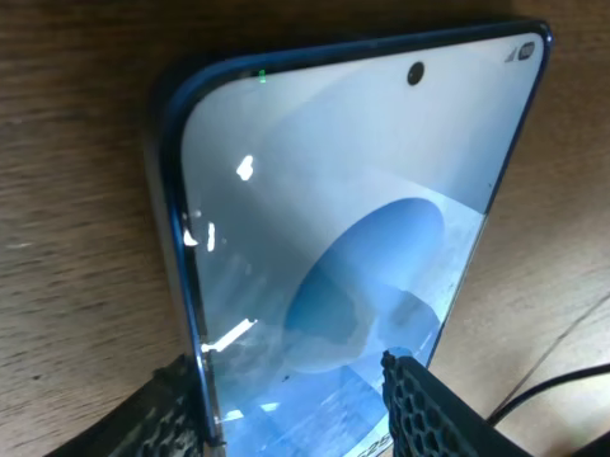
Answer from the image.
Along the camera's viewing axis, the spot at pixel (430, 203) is 9 centimeters out.
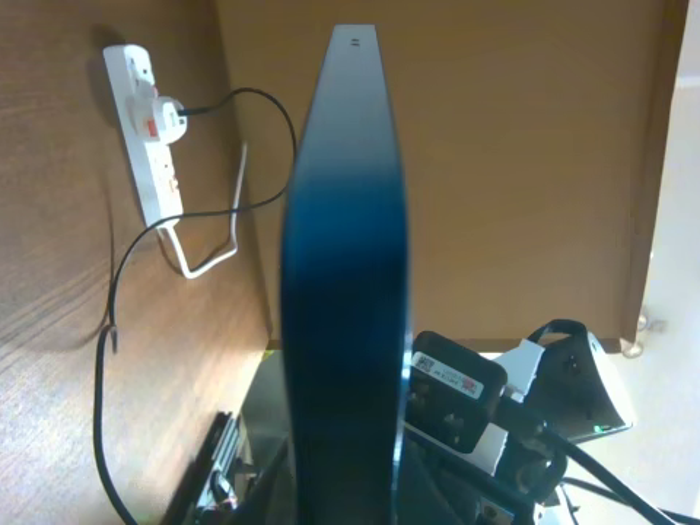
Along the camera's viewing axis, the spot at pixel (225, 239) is 83 centimeters out.
